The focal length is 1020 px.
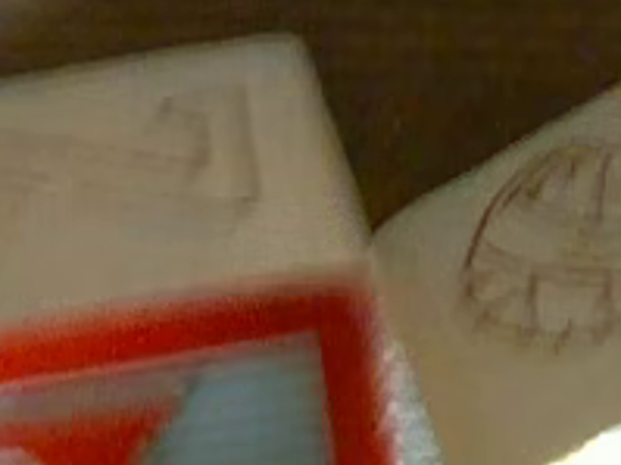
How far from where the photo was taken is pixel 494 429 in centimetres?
5.8

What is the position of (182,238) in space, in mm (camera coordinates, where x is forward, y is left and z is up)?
(53, 7, 0)

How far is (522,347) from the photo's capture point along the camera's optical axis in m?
0.061

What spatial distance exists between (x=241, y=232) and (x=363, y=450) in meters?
0.013

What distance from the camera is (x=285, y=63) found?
6.8 cm

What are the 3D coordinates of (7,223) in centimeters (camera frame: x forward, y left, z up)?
(5.6, 1.7, 0.0)

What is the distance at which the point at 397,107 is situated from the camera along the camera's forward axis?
0.243 ft

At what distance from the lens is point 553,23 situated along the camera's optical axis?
72 mm

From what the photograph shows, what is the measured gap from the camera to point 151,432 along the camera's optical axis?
0.052 meters

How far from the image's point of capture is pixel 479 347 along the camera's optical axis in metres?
0.063

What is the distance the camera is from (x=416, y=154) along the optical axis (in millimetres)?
76

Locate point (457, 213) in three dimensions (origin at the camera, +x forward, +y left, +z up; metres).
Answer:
(0.074, -0.011, 0.001)

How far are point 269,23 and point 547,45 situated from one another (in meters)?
0.020

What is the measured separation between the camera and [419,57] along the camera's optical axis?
7.2 centimetres
